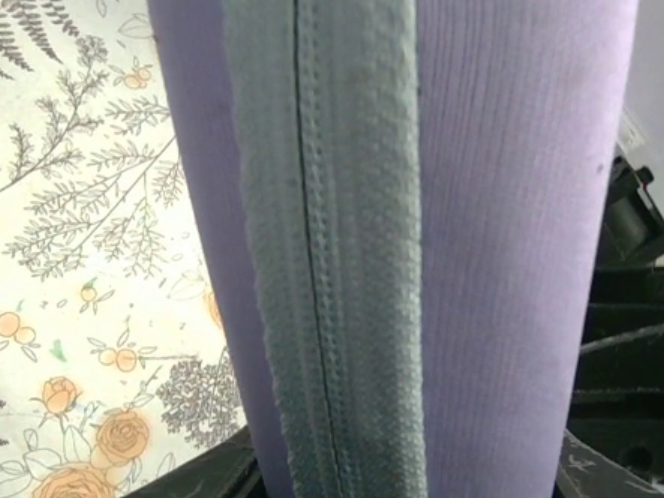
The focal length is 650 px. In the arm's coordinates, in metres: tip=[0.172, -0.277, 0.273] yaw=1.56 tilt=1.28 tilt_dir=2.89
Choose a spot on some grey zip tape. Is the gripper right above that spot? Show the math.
Grey zip tape: at (318, 8)
Spot straight below the gripper: (111, 478)
Error right in the image ≈ -0.069 m (measured parallel to the ground, though from here the point appears right of the landing spot)
Error up in the image ≈ 0.013 m
Image right, in the arm's axes = (cos(yaw), sin(yaw)) = (cos(1.56), sin(1.56)) = (0.011, 1.000)
Image up, in the arm's axes = (-sin(yaw), cos(yaw)) = (-1.000, 0.011)
Move = error right * image right + error up * image up = -0.069 * (0.011, 1.000) + 0.013 * (-1.000, 0.011) = (-0.014, -0.069) m
Target = tip + move = (0.172, -0.277) + (-0.014, -0.069) = (0.158, -0.346) m
Distance to move = sqrt((-0.014)^2 + (-0.069)^2) = 0.070 m
Lined up (within 0.02 m)? 0.070 >= 0.02, so no
